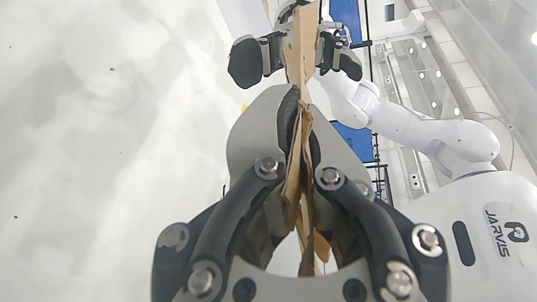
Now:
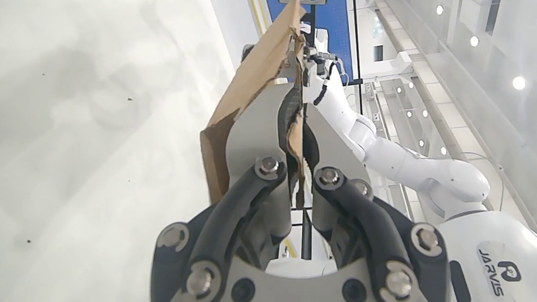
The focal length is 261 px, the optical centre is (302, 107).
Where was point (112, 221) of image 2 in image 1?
[106, 192]
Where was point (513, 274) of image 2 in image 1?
[521, 235]
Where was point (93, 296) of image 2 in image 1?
[92, 264]
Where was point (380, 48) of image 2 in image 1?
[391, 6]
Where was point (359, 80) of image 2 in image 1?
[368, 42]
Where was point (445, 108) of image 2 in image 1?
[459, 67]
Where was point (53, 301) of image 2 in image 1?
[49, 272]
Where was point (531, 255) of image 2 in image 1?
out of view
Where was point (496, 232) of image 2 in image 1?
[504, 192]
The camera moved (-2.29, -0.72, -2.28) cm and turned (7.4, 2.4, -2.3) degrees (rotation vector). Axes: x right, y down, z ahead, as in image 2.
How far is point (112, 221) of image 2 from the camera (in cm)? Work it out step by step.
Same point in image 1: (106, 192)
Lens distortion: too large to triangulate
Depth by eye ≈ 29.0 cm
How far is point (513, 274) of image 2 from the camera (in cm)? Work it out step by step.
Same point in image 1: (521, 235)
Lens distortion: too large to triangulate
Depth by eye ≈ 37.8 cm
